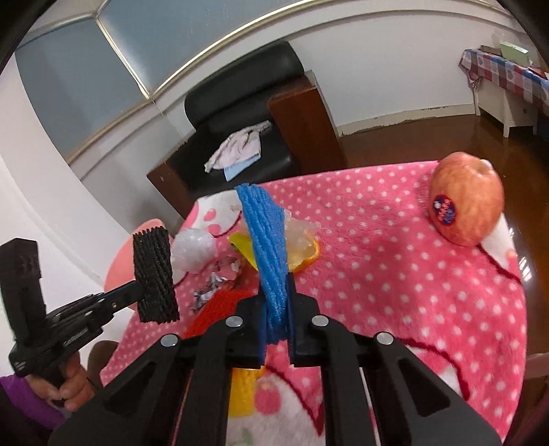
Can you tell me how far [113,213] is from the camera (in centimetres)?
102.7

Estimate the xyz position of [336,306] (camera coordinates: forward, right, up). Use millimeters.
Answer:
(173, 54, -71)

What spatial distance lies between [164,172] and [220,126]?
0.48m

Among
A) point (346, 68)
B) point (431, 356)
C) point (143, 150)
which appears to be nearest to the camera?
point (431, 356)

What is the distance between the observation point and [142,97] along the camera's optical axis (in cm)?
121.8

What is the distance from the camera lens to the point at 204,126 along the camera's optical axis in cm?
114.9

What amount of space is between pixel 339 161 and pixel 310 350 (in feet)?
2.52

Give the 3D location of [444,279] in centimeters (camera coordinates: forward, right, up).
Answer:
(13.3, 14.4, -4.6)

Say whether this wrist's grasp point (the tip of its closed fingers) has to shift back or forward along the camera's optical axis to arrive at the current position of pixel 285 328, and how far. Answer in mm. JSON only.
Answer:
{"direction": "back", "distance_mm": 39}

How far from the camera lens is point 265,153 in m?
0.83

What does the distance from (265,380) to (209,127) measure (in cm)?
133.7

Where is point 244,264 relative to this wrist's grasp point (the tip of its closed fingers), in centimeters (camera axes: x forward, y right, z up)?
(12.2, -3.8, -1.0)

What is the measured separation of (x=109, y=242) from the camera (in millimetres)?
812

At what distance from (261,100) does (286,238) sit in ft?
3.65

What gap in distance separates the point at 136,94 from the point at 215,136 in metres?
0.88

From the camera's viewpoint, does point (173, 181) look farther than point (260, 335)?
Yes

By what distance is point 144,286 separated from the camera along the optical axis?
178mm

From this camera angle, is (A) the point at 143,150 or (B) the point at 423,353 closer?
(B) the point at 423,353

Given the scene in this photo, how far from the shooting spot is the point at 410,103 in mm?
1059

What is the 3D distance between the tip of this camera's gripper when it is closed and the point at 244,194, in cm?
6.0

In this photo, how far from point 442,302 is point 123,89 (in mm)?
1937

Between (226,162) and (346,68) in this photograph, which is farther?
(346,68)

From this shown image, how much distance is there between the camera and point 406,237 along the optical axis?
0.585 ft

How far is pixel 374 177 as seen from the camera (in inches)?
9.43

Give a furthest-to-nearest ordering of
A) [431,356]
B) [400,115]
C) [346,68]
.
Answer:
[400,115] > [346,68] > [431,356]

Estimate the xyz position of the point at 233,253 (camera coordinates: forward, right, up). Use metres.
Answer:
(0.284, -0.057, -0.037)

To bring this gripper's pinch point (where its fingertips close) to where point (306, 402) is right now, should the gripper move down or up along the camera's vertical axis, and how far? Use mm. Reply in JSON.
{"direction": "down", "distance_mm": 103}
